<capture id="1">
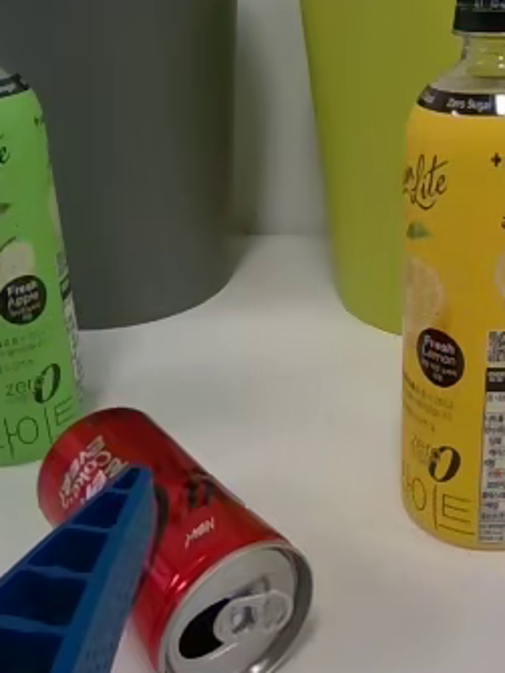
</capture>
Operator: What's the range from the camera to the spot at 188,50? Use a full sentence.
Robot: The spot at 188,50 appears at a camera distance of 0.441 m.
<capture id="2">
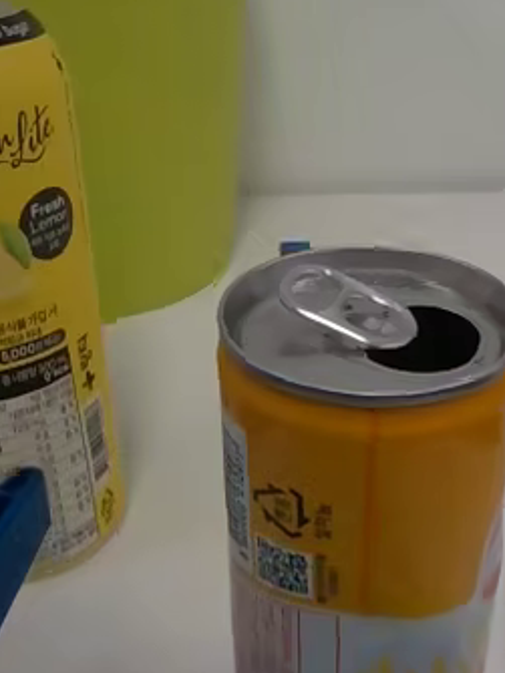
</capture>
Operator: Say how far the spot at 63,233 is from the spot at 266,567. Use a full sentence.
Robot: Taking depth into account, the spot at 63,233 and the spot at 266,567 are 0.119 m apart.
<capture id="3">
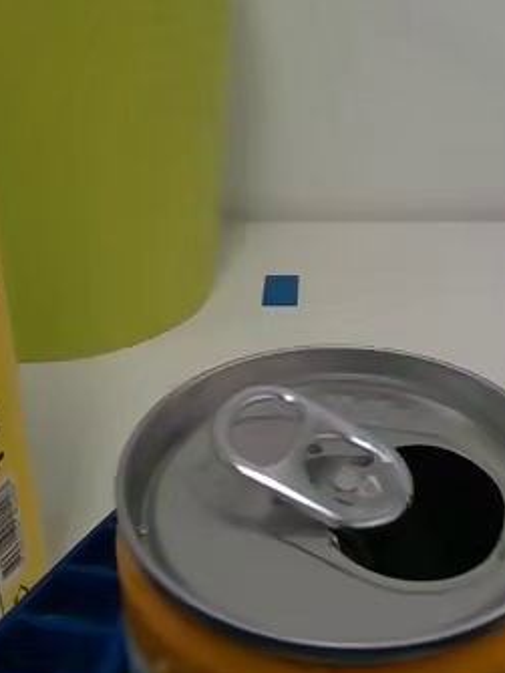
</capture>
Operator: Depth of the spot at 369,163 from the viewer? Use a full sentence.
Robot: The depth of the spot at 369,163 is 0.512 m.
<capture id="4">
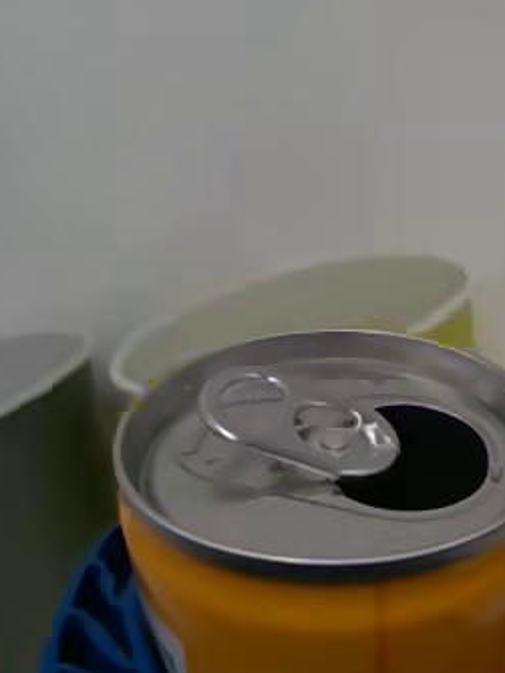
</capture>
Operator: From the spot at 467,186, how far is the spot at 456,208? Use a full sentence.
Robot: The Euclidean distance from the spot at 467,186 to the spot at 456,208 measures 0.017 m.
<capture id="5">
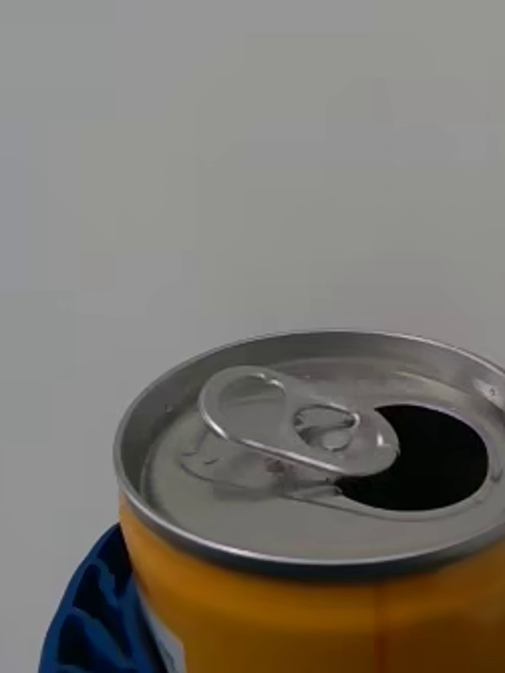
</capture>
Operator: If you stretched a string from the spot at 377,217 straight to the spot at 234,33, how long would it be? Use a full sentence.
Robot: The direct distance between the spot at 377,217 and the spot at 234,33 works out to 0.120 m.
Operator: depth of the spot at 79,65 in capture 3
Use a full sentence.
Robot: The z-distance from the camera to the spot at 79,65 in capture 3 is 0.310 m.
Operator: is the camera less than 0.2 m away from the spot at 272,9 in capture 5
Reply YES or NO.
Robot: NO.
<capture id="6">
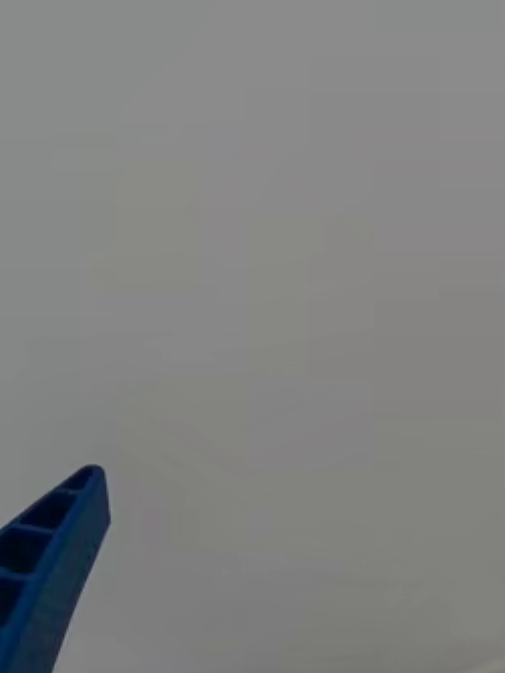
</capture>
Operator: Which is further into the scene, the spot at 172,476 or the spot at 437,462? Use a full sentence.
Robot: Between the spot at 172,476 and the spot at 437,462, the greater distance from the camera belongs to the spot at 172,476.
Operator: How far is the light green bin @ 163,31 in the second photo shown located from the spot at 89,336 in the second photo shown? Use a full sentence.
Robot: The spot at 89,336 in the second photo shown lies at a distance from the light green bin @ 163,31 in the second photo shown of about 0.178 m.
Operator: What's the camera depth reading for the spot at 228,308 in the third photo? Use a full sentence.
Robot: Along the camera's viewing axis, the spot at 228,308 in the third photo is 0.418 m out.
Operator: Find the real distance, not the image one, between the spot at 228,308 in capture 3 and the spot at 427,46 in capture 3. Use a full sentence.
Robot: The Euclidean distance from the spot at 228,308 in capture 3 to the spot at 427,46 in capture 3 measures 0.210 m.
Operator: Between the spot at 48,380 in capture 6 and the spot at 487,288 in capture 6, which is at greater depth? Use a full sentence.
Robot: When the spot at 48,380 in capture 6 and the spot at 487,288 in capture 6 are compared by camera distance, the farther is the spot at 48,380 in capture 6.
